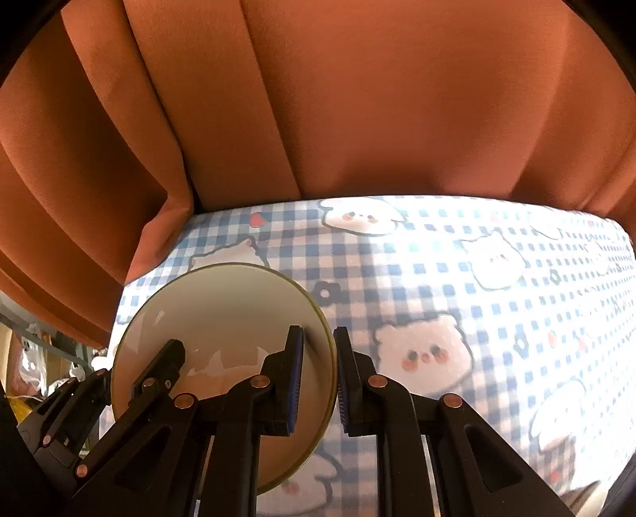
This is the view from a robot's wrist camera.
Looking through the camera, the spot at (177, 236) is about 29.0 centimetres away.
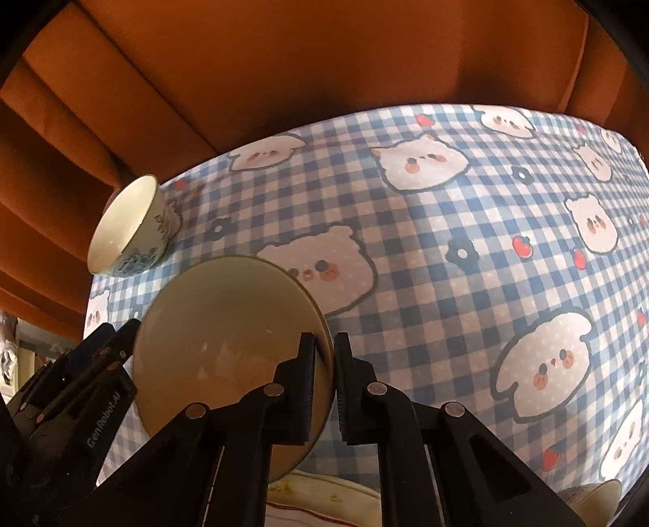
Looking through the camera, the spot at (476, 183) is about 19.9 centimetres away.
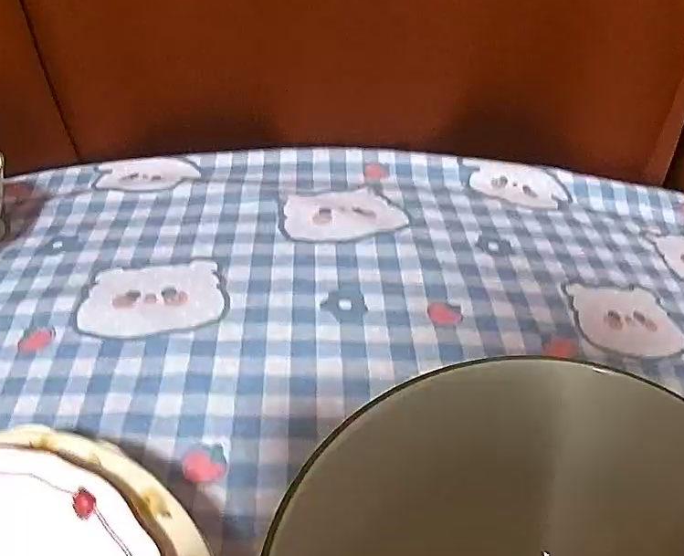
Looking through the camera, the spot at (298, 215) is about 44.2 centimetres away.
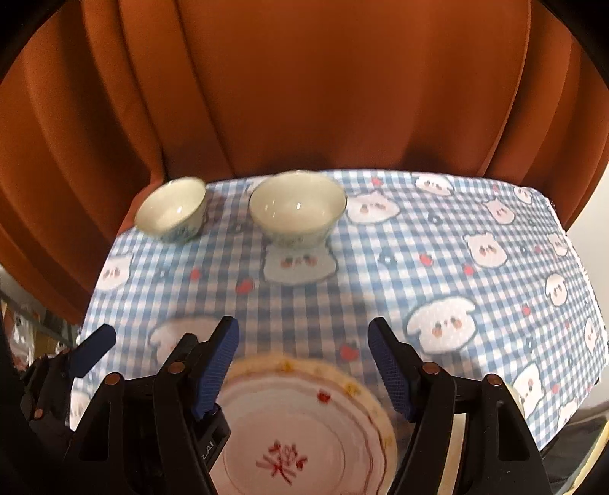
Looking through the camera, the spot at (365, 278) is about 30.3 centimetres away.
